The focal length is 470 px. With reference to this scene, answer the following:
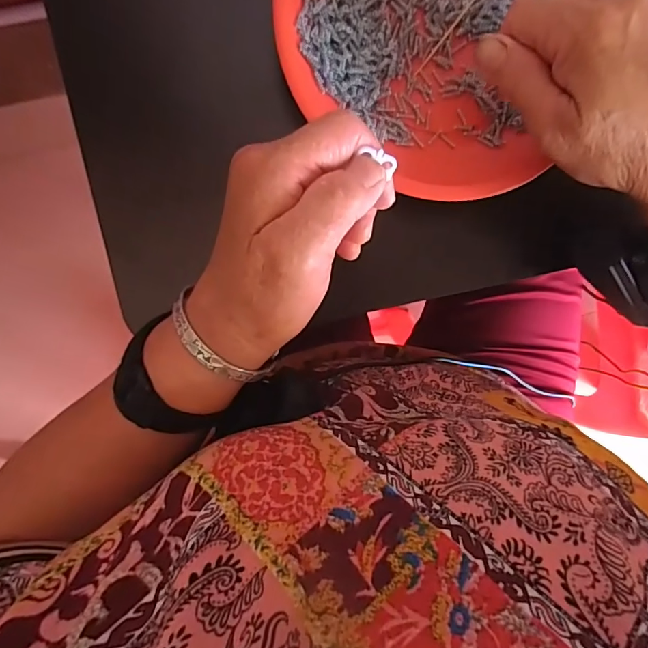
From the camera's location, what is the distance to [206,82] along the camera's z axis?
547 millimetres

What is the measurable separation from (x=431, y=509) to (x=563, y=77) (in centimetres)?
20.2

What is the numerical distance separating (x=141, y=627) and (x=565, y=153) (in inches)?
10.49

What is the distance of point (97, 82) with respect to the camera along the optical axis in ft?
1.624

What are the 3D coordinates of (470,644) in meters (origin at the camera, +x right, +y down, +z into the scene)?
(0.052, 0.112, 0.162)

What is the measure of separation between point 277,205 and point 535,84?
14.3 centimetres

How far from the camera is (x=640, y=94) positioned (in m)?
0.194

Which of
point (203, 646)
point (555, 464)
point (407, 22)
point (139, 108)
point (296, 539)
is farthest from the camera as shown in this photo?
point (139, 108)

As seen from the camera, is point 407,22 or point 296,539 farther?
point 407,22

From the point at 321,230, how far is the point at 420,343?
1.247ft

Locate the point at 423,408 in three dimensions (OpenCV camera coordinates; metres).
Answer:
(0.064, 0.052, 0.291)

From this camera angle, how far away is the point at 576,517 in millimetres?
188

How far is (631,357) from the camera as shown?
0.616 metres

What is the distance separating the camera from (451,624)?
0.169m

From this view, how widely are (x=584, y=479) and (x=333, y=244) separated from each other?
0.496ft

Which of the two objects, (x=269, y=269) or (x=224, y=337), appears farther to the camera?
(x=224, y=337)

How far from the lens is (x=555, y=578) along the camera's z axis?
17.5cm

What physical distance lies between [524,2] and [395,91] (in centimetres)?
8.7

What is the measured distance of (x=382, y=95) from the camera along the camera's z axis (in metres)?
0.286

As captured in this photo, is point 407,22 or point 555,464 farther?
point 407,22

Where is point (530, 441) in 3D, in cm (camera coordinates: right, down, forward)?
(10.2, 5.7, 22.4)

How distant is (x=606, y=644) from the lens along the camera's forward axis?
15.3cm

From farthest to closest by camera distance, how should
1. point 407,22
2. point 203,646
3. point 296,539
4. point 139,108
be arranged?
point 139,108, point 407,22, point 296,539, point 203,646
